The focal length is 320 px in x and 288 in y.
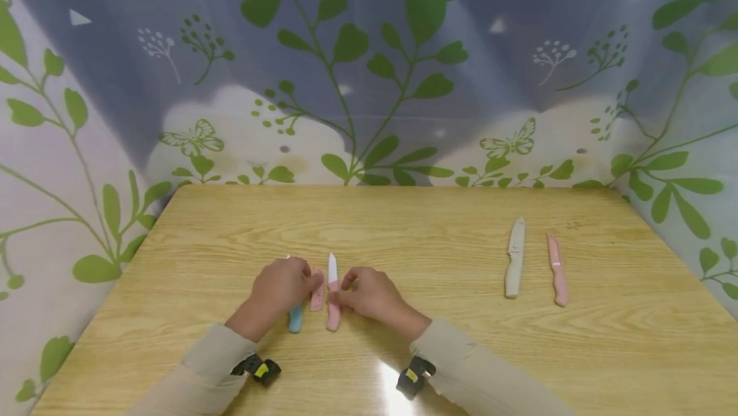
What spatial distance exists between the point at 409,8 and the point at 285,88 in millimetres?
226

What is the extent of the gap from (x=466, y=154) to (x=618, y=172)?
34.0 cm

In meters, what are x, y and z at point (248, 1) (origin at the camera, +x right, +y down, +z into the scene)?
(-0.156, -0.298, 0.415)

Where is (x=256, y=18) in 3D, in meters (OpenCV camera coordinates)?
(-0.151, -0.282, 0.429)

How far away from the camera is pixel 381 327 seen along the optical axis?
47.7cm

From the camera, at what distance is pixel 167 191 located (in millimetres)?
682

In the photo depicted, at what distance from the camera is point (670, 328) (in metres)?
0.483

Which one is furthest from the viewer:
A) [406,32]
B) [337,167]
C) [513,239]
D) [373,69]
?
[337,167]

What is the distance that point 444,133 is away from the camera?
1.945 feet

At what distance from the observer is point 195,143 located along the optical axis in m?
0.641

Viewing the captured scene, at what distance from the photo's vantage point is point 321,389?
0.426 m

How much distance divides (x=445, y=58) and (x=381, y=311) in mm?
410

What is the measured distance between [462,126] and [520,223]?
0.247 meters

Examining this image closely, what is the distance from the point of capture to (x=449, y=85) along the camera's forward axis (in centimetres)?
50.6

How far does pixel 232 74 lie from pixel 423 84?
0.986 feet

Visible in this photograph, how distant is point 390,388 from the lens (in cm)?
42.7

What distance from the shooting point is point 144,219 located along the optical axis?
604 mm

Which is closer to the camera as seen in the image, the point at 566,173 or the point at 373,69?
the point at 373,69

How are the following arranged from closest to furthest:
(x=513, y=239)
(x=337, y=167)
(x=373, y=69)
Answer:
(x=373, y=69)
(x=513, y=239)
(x=337, y=167)

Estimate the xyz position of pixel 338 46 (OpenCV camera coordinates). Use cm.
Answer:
(-4.3, -25.8, 45.7)

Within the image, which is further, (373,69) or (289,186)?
(289,186)

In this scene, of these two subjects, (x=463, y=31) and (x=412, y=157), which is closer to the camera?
(x=463, y=31)

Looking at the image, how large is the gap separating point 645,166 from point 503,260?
38.0 centimetres
